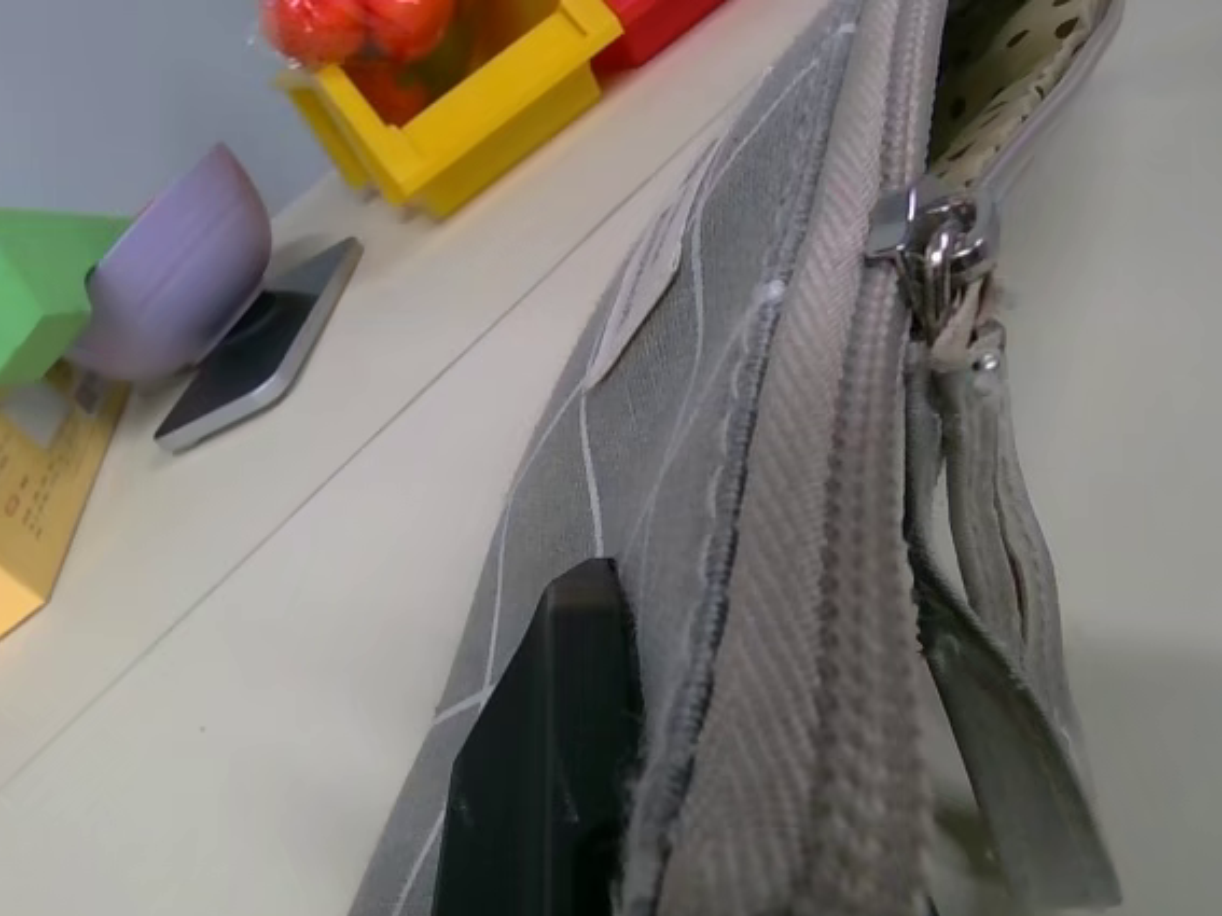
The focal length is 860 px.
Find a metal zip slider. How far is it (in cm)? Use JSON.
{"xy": [932, 227], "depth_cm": 6.7}
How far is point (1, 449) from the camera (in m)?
0.35
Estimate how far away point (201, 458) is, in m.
0.35
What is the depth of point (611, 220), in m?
0.29
